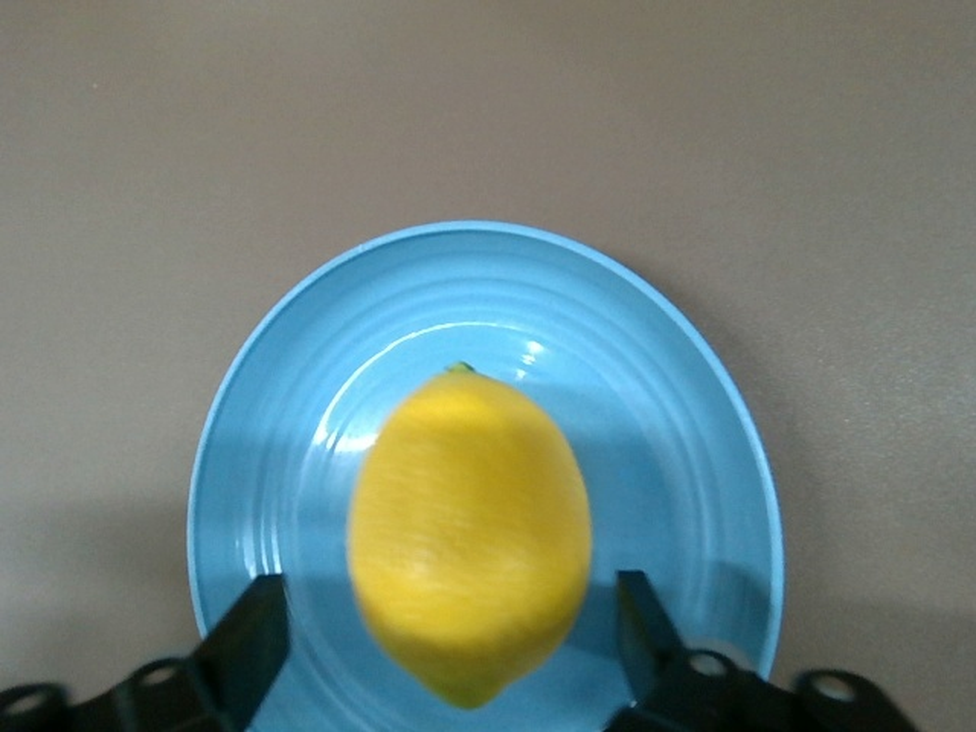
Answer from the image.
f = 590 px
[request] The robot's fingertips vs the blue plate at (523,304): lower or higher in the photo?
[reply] lower
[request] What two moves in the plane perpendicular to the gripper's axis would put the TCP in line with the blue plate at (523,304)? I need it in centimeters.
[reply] 2.1 centimeters to the right / 7.7 centimeters up
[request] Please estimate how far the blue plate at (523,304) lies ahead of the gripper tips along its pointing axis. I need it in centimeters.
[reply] 3.3 centimeters
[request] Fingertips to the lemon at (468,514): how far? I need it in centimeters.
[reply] 3.7 centimeters
